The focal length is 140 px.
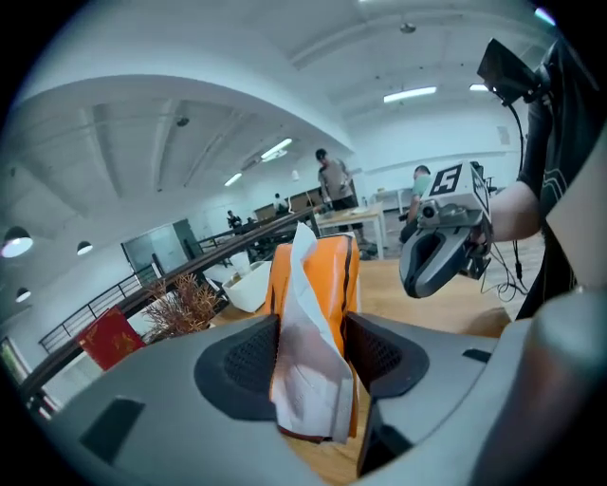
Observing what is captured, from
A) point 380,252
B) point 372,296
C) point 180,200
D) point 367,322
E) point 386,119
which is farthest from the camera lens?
point 180,200

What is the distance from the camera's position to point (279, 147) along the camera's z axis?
3.682 meters

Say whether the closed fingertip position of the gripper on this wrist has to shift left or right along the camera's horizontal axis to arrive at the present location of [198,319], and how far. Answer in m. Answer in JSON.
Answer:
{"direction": "left", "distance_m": 0.314}

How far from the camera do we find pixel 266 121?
287.5 centimetres

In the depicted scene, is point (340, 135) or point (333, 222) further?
point (340, 135)

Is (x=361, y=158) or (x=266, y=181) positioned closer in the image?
(x=361, y=158)

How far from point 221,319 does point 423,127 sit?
214.13 inches

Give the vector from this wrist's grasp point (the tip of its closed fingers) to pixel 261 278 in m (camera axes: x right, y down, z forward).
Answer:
(-0.197, 0.089, 0.443)

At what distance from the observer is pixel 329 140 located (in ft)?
8.316

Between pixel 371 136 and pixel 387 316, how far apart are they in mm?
4844

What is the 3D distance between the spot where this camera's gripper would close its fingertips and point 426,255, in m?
0.162

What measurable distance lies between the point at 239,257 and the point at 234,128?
3910 mm

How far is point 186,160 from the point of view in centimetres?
316.2

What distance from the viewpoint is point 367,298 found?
0.438m

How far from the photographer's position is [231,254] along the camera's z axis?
32.73 inches

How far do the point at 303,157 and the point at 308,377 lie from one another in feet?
17.336

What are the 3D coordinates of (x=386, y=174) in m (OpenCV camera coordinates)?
(2.311, -2.048, 3.745)

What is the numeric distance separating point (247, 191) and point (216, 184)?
4.608 ft

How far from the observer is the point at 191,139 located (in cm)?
241.7

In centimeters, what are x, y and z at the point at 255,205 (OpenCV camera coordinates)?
(-228.4, -162.4, 591.4)

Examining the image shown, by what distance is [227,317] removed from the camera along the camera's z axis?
20.66 inches

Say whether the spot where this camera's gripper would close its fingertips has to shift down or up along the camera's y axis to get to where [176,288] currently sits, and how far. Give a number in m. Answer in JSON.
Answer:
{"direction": "down", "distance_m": 0.078}

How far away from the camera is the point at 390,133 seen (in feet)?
10.456

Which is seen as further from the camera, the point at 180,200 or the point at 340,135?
the point at 180,200

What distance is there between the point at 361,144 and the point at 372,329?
195.03 inches

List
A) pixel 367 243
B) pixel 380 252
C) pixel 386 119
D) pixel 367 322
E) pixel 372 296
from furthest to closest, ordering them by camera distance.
1. pixel 386 119
2. pixel 367 243
3. pixel 380 252
4. pixel 372 296
5. pixel 367 322

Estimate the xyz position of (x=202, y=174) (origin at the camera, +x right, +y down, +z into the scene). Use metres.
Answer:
(-3.941, -2.566, 4.357)
